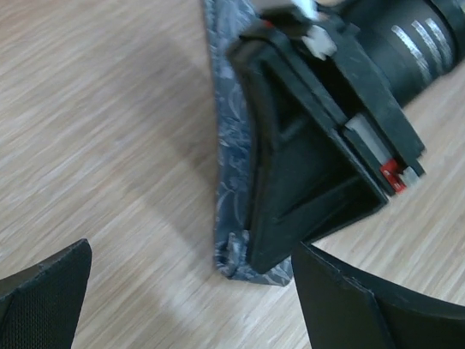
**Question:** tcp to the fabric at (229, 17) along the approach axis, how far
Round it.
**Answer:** ~21 centimeters

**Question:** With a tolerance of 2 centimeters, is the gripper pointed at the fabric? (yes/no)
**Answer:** no

